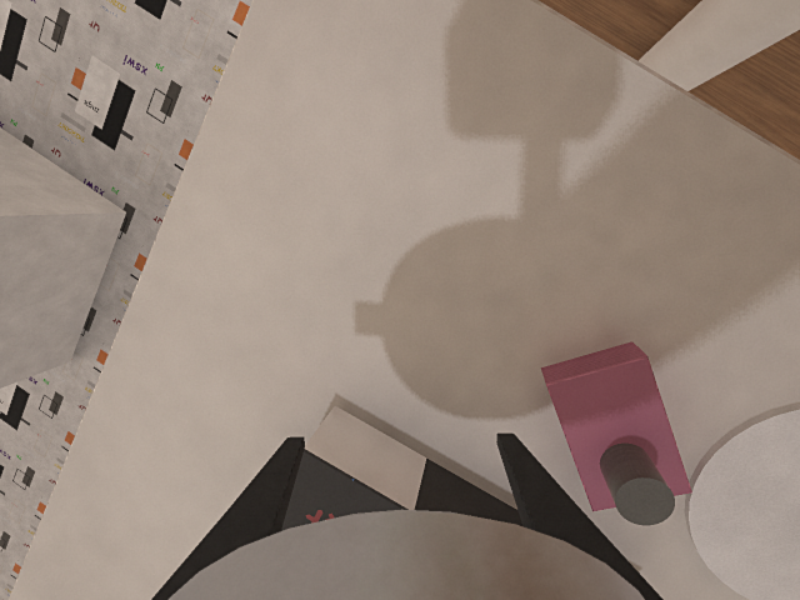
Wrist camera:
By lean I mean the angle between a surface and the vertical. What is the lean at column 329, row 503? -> 90°.
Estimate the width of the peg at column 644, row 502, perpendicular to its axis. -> 19 mm.
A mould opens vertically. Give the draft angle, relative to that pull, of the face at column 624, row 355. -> 1°.
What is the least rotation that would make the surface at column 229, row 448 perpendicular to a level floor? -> 90°.
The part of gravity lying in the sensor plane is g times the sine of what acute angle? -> 17°.
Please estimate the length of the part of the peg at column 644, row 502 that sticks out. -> 22 mm.
